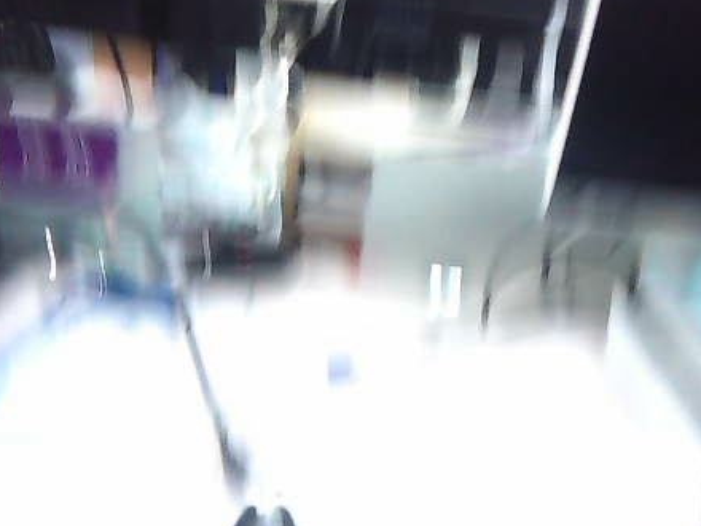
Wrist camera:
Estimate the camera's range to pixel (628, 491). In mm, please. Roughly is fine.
488 millimeters

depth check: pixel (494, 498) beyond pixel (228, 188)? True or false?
false

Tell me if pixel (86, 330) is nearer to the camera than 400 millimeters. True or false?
false

